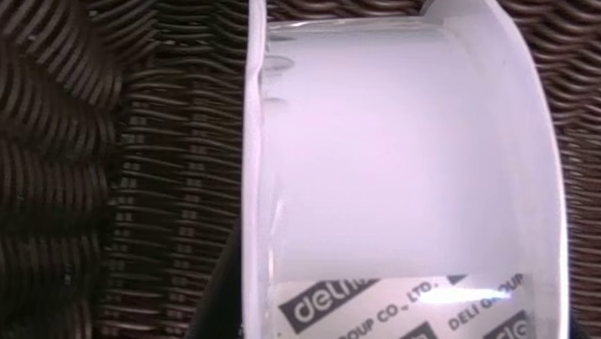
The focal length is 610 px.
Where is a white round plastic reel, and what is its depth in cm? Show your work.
Location: (405, 294)
Endpoints: (243, 265), (565, 265)
Size in the image = 565 − 243 = 322 px
Real size ≈ 3.7 cm
Distance = focal length × real size ÷ size in the image = 610 × 3.7 ÷ 322 = 7.0 cm
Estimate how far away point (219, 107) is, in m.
0.222
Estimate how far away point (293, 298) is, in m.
0.069
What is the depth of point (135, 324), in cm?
20.7
